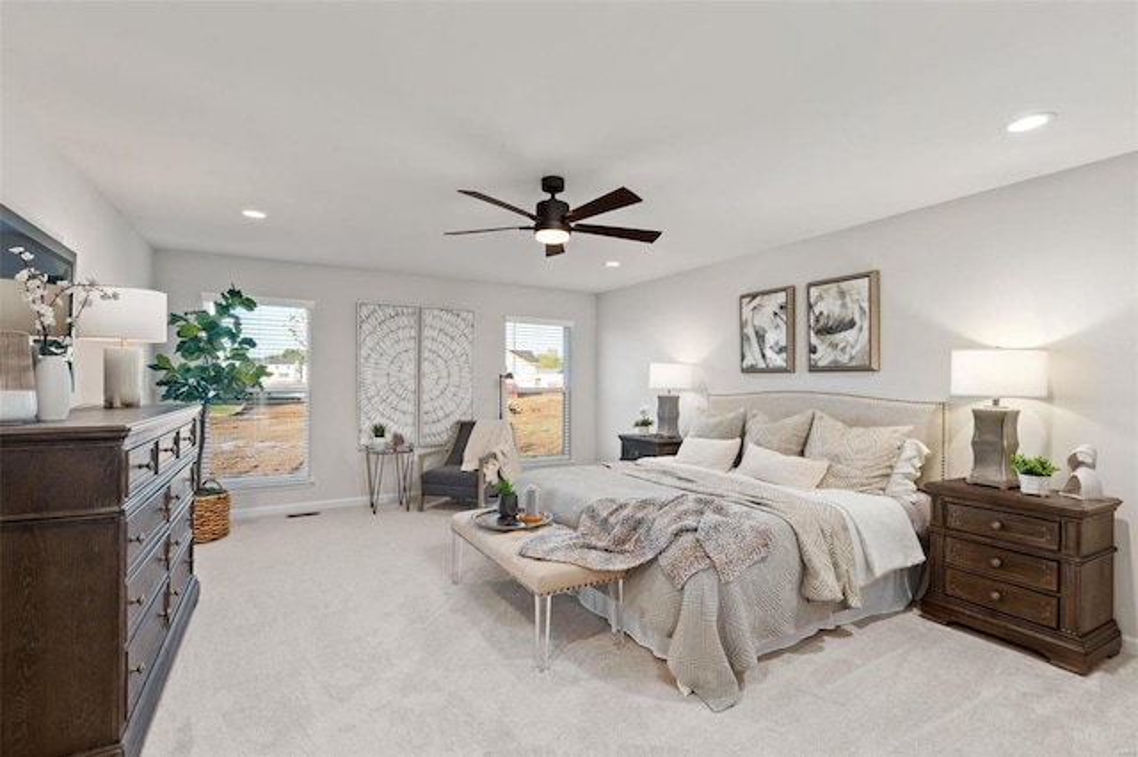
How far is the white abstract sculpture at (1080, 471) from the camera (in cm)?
283.6
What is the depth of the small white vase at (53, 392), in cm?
187.6
